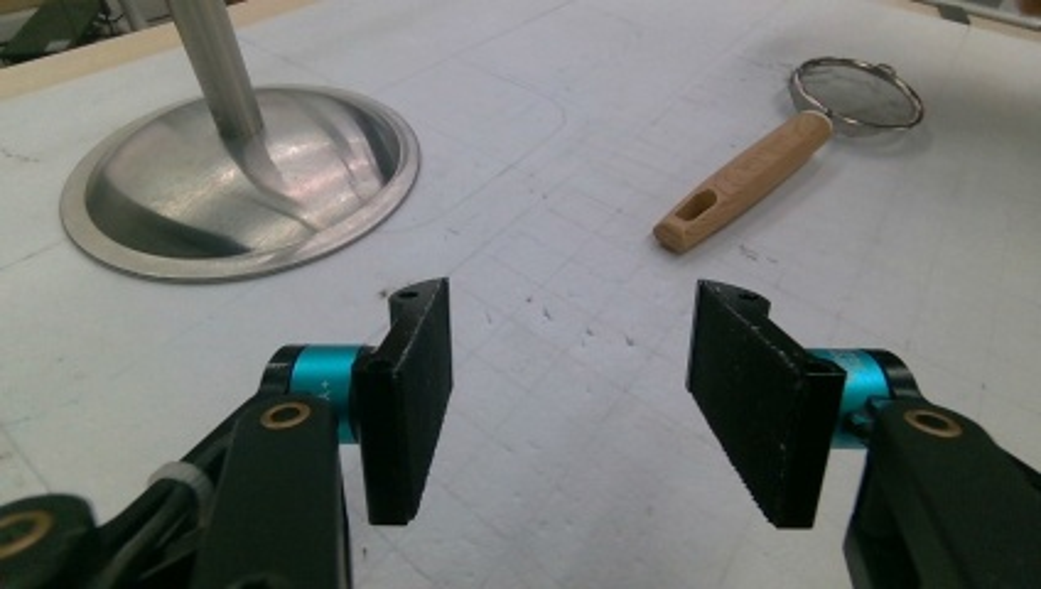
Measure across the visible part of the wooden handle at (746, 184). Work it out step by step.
Actual size ≈ 2.1 cm
Endpoints: (729, 162), (759, 200)
Size in pixels = √((759 − 729)² + (200 − 162)²) = 48 px
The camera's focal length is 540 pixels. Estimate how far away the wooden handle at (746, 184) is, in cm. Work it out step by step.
Distance = focal length × actual size / size in pixels = 540 × 2.1 / 48 = 23.6 cm
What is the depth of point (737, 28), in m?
0.386
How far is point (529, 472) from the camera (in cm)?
15.2
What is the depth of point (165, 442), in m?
0.152
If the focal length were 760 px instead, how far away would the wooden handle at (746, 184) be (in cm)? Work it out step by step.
Distance = focal length × actual size / size in pixels = 760 × 2.1 / 48 = 33.2 cm
